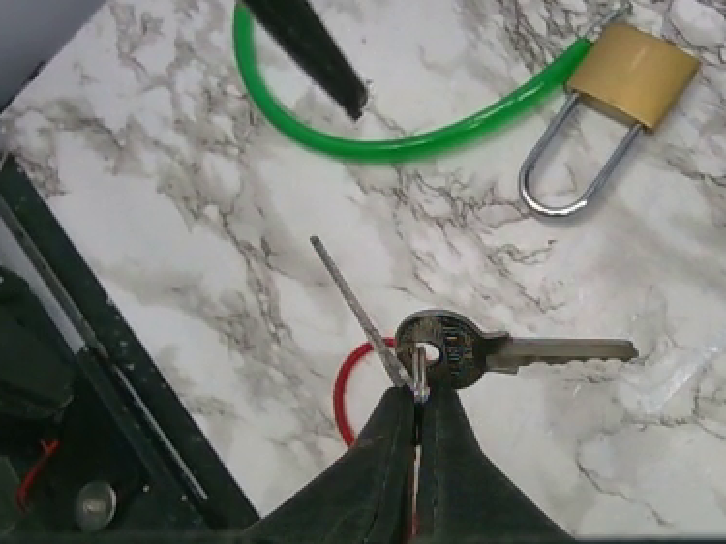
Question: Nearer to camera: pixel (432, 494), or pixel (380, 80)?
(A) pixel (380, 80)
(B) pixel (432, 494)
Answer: (B) pixel (432, 494)

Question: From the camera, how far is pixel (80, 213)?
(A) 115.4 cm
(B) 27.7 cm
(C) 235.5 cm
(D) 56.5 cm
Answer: (D) 56.5 cm

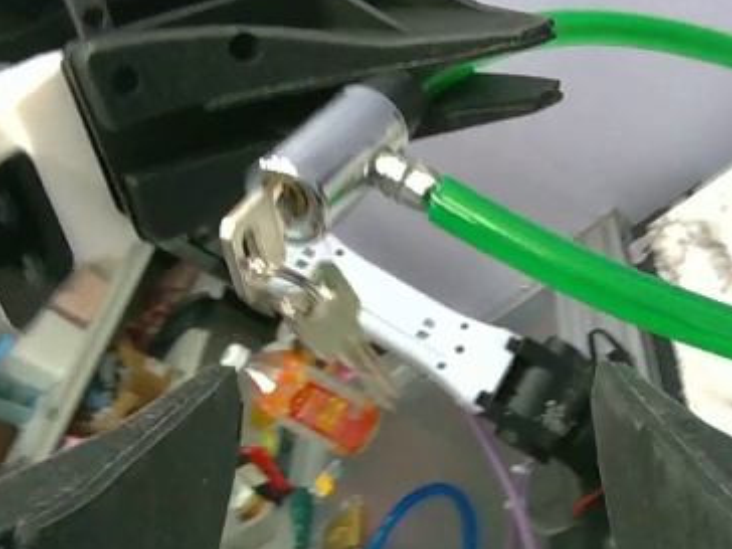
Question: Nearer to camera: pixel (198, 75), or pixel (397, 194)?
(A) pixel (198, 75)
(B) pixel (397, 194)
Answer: (B) pixel (397, 194)

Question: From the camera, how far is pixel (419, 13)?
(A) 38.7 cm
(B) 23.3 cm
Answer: (B) 23.3 cm

